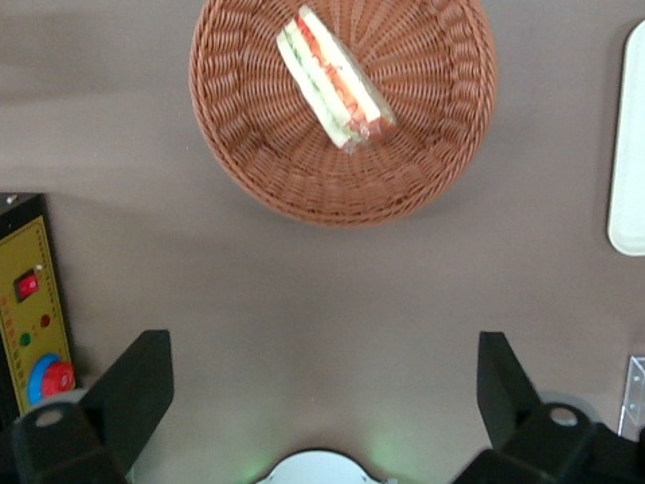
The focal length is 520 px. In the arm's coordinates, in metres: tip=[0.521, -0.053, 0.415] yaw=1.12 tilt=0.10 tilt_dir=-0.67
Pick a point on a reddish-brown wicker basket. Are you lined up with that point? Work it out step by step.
Reddish-brown wicker basket: pixel (257, 166)
Where the gripper would land: (358, 144)
Offset right in the image: about -0.110 m
Offset up in the image: about -0.043 m
Image right, in the arm's axes = (cos(yaw), sin(yaw)) = (cos(1.12), sin(1.12)) = (0.436, 0.900)
Image up, in the arm's axes = (-sin(yaw), cos(yaw)) = (-0.900, 0.436)
Move = offset right * image right + offset up * image up = -0.110 * (0.436, 0.900) + (-0.043) * (-0.900, 0.436) = (-0.009, -0.118) m
Goal = tip + move = (0.521, -0.053) + (-0.009, -0.118) = (0.512, -0.171) m
Length of the move = sqrt((-0.009)^2 + (-0.118)^2) = 0.118 m
Lined up (within 0.02 m)? 0.118 >= 0.02, so no
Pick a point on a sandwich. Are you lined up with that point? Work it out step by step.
Sandwich: pixel (333, 81)
Where the gripper would land: (358, 144)
Offset right in the image: about -0.022 m
Offset up in the image: about 0.049 m
Image right, in the arm's axes = (cos(yaw), sin(yaw)) = (cos(1.12), sin(1.12)) = (0.436, 0.900)
Image up, in the arm's axes = (-sin(yaw), cos(yaw)) = (-0.900, 0.436)
Move = offset right * image right + offset up * image up = -0.022 * (0.436, 0.900) + 0.049 * (-0.900, 0.436) = (-0.054, 0.002) m
Goal = tip + move = (0.521, -0.053) + (-0.054, 0.002) = (0.467, -0.051) m
Length of the move = sqrt((-0.054)^2 + 0.002^2) = 0.054 m
Lined up (within 0.02 m)? 0.054 >= 0.02, so no
